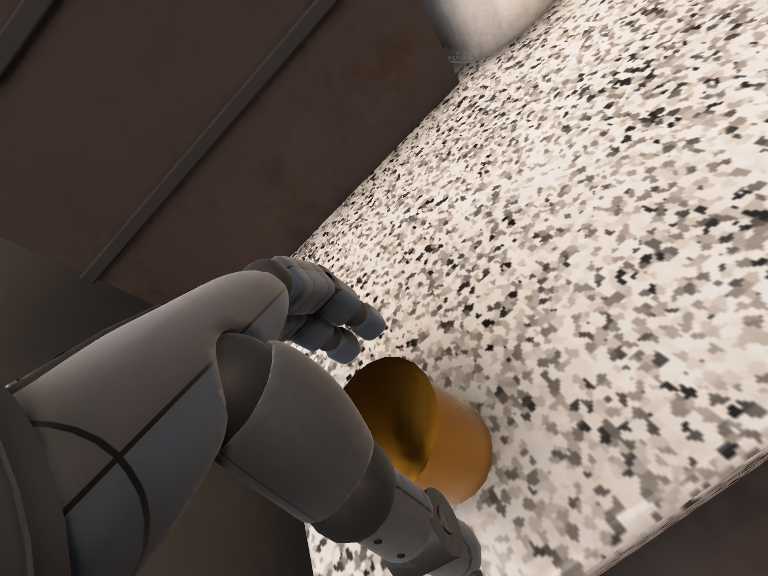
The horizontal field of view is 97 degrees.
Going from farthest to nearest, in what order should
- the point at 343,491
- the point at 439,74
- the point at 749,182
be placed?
the point at 439,74
the point at 749,182
the point at 343,491

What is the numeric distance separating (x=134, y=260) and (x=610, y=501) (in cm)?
40.7

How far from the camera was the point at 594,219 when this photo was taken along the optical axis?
7.43 inches

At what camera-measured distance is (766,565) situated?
12.7cm

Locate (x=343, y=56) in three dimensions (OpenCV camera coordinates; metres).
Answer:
(-0.037, -0.209, 0.306)

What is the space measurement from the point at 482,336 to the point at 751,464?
11.0cm

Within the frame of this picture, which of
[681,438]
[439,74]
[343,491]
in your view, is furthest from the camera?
[439,74]

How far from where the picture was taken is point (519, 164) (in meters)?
0.245

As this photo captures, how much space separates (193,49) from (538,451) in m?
0.359

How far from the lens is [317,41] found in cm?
29.3

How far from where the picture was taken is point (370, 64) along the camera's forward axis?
12.51 inches

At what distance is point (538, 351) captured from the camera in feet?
0.563

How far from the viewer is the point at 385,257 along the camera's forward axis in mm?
287

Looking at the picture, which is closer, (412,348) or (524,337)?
(524,337)

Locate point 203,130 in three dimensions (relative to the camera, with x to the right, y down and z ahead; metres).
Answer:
(-0.159, -0.139, 0.298)

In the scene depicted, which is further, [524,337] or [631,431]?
[524,337]

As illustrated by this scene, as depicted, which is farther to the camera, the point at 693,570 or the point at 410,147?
the point at 410,147

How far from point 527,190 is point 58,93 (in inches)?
13.76

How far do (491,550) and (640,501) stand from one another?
0.061 m

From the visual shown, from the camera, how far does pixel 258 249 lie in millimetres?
377

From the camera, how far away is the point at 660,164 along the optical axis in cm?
18.1

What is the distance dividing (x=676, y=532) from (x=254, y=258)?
38.5 centimetres

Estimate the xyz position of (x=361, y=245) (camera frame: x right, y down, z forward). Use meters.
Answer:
(-0.021, -0.040, 0.318)
